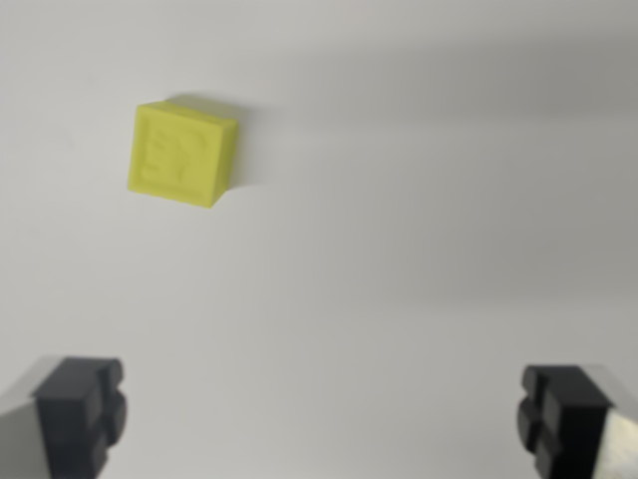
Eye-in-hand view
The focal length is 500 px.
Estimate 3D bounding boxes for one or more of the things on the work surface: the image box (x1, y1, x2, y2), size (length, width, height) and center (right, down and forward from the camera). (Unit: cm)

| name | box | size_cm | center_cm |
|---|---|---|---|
| yellow cube block | [129, 102, 237, 208] | [5.7, 5.6, 5.1] | [-8.7, -5.9, 34.2] |

